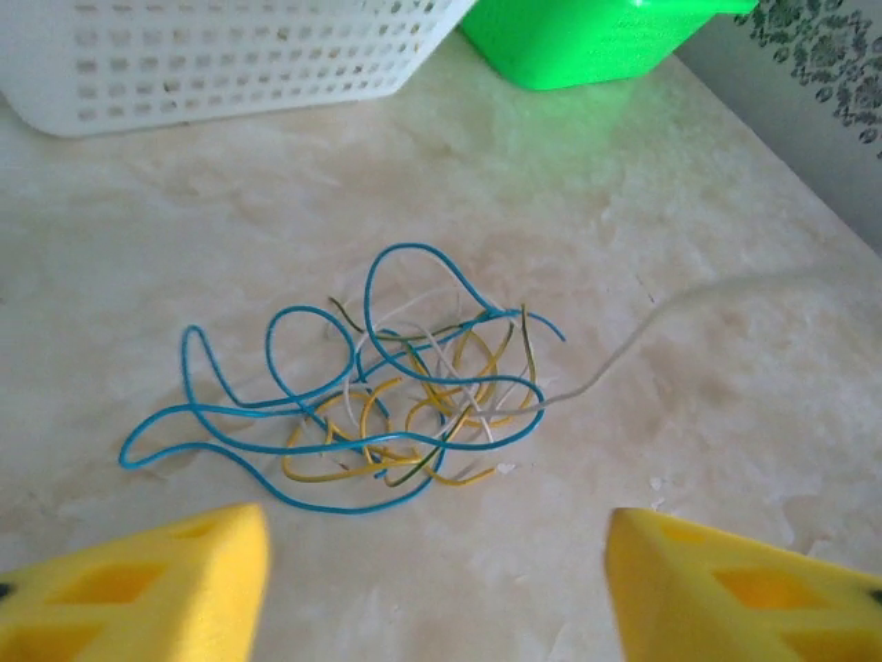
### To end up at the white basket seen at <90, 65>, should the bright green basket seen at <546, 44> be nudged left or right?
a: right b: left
b

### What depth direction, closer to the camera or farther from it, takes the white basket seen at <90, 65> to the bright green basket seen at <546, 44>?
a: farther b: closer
a

